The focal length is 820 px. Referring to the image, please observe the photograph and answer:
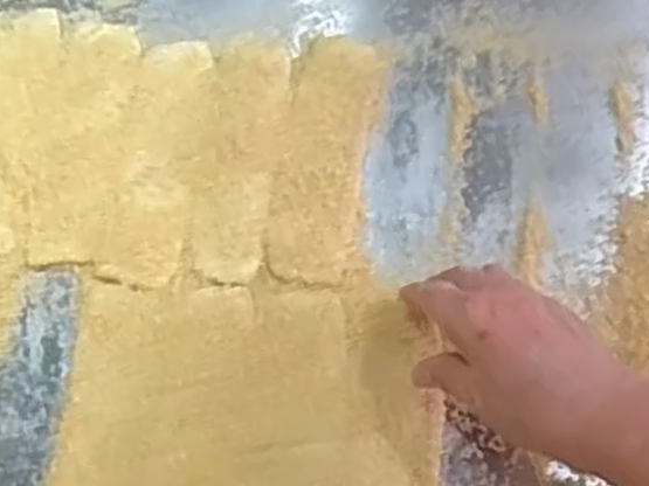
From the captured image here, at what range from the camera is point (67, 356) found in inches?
20.48

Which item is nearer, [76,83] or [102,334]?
[102,334]

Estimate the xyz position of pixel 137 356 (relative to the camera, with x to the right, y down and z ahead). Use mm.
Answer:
(-116, 71, 511)

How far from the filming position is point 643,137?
56.4 cm

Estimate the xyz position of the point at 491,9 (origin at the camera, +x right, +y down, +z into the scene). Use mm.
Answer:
(126, -176, 612)

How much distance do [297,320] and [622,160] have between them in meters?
0.251

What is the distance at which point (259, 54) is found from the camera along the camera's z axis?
59.3 cm

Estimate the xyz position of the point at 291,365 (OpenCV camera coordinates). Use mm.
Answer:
(-20, 75, 499)

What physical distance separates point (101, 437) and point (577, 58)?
1.369ft

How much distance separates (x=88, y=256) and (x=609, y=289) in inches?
13.40

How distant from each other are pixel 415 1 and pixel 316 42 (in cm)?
8.4

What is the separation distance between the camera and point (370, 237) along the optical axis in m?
0.541

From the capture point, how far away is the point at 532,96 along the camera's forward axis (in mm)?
582

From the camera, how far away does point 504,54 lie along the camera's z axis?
1.954ft

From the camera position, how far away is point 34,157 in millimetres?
564

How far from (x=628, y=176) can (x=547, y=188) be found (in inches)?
2.19

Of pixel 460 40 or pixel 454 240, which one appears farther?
pixel 460 40

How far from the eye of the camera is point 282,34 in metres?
0.603

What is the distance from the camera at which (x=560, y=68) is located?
23.22 inches

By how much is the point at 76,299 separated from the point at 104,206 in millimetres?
65

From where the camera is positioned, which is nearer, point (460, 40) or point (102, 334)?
point (102, 334)
